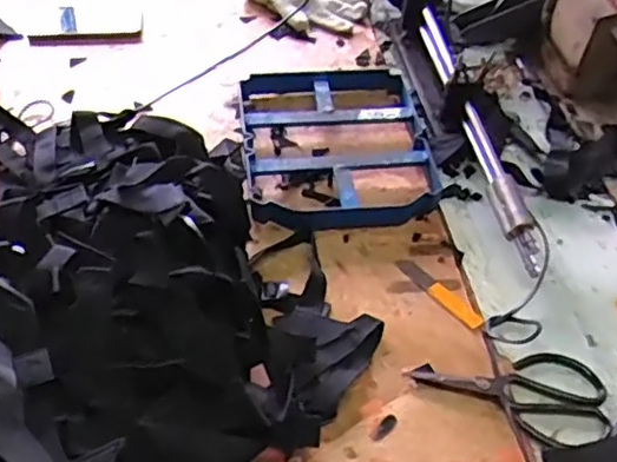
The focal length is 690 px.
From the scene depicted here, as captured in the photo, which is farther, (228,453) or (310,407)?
(310,407)

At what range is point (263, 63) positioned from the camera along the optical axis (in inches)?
37.80

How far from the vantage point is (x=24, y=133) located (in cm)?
82.5

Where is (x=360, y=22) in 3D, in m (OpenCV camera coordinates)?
(0.075, -0.302, 1.009)

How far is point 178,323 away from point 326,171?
0.313 meters

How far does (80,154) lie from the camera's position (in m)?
0.786

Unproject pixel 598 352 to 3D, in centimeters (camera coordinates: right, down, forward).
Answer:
(28.9, 12.2, 69.6)

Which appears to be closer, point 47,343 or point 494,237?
point 47,343

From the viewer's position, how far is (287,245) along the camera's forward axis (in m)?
0.753

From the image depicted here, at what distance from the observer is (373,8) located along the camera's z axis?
3.379 feet

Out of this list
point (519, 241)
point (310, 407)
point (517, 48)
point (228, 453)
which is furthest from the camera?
point (517, 48)

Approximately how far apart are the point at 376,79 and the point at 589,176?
293 mm

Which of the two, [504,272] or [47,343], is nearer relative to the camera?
[47,343]

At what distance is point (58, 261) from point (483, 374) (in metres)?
0.399

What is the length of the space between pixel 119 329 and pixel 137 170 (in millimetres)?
139

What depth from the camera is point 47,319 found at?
526 millimetres

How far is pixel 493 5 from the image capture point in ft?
3.289

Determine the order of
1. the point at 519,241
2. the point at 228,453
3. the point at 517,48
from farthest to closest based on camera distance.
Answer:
the point at 517,48, the point at 519,241, the point at 228,453

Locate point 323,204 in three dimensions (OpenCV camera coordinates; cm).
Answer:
(1.8, -3.1, 80.1)

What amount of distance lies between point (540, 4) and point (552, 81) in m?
0.107

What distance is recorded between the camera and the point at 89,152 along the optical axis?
2.574 ft

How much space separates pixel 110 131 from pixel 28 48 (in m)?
0.236

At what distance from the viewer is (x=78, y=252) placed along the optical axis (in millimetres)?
554
